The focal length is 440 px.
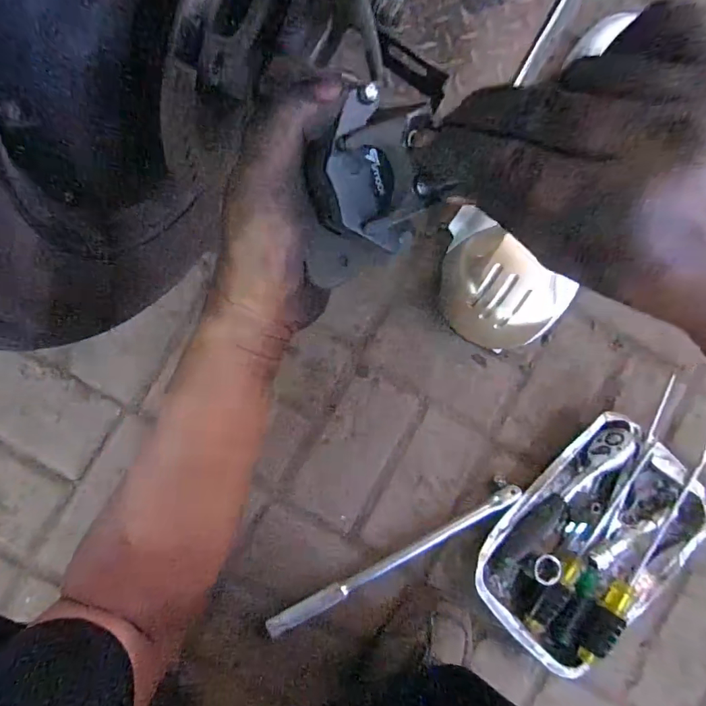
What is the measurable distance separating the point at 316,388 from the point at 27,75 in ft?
1.37

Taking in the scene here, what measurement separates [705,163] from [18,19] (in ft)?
0.89

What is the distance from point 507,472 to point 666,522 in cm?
21.6

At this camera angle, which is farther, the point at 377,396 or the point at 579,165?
the point at 377,396

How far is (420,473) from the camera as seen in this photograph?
0.58 m

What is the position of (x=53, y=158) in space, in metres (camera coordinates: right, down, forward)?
(-0.159, -0.102, 0.228)

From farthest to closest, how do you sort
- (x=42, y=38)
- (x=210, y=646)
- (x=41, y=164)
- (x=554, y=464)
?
(x=554, y=464) > (x=210, y=646) > (x=41, y=164) > (x=42, y=38)

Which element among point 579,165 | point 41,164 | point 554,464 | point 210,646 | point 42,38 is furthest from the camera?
point 554,464

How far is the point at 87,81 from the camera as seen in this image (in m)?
0.23

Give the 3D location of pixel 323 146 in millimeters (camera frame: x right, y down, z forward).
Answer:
(-14, -92, 206)

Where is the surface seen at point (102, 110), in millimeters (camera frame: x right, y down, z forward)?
(-137, -131, 239)

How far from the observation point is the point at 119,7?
21.7 centimetres

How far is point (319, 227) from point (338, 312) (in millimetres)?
339

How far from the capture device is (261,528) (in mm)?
531

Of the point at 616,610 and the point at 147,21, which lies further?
the point at 616,610

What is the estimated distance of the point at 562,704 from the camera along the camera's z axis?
1.875 ft

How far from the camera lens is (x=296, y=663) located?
0.49 metres

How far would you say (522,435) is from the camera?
60.6cm

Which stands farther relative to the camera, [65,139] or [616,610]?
[616,610]

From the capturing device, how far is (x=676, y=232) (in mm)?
169

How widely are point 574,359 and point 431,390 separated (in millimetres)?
207

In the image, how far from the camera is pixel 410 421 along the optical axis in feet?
1.93

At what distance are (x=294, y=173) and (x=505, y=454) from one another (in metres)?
0.51
